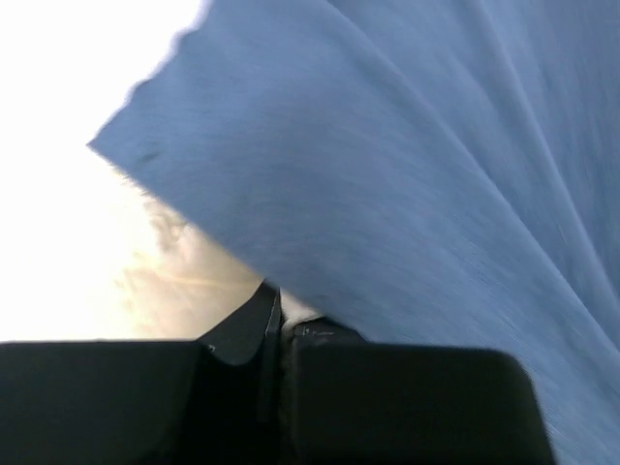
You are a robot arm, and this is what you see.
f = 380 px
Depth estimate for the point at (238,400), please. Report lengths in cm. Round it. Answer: ~5cm.
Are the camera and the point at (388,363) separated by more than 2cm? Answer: Yes.
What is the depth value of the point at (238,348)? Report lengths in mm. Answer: ~73mm.
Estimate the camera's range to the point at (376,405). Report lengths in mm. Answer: ~30mm.
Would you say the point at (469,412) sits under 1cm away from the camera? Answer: No.
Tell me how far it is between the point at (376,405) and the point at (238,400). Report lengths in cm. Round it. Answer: ~3cm.
